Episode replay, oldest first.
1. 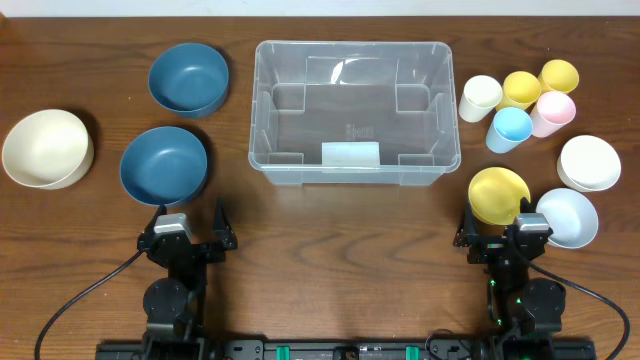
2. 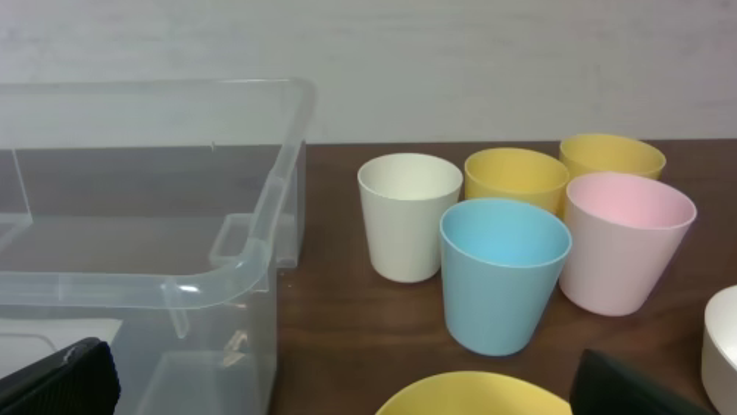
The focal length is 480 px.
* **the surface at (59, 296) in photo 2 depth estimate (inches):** 6.6
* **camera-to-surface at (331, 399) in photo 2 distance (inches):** 11.2
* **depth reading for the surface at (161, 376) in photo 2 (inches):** 8.2
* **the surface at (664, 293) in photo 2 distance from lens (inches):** 14.6
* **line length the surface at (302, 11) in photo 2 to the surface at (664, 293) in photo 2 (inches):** 17.3
